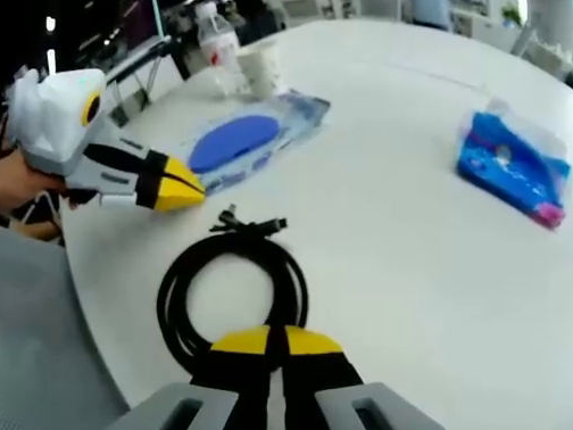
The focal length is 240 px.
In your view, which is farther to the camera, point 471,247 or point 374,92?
point 374,92

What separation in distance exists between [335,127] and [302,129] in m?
0.04

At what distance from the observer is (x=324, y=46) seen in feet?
1.59

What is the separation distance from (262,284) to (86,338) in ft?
0.67

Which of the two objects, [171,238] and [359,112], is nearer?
[171,238]

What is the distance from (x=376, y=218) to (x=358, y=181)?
1.62 inches

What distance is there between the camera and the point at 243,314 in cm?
15.1

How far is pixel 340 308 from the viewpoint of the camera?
0.461 ft

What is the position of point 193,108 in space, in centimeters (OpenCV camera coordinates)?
(-17.0, -20.0, 39.5)

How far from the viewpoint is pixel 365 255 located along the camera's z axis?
15.9cm

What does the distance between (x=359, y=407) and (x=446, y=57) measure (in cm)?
61.8

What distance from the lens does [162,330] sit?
142 mm

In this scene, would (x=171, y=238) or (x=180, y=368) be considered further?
(x=171, y=238)

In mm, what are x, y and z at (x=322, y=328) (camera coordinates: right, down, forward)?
(23, 69, 136)

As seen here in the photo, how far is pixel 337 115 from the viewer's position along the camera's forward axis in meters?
0.27

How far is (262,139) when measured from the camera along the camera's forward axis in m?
0.25

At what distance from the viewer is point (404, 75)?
0.32 meters
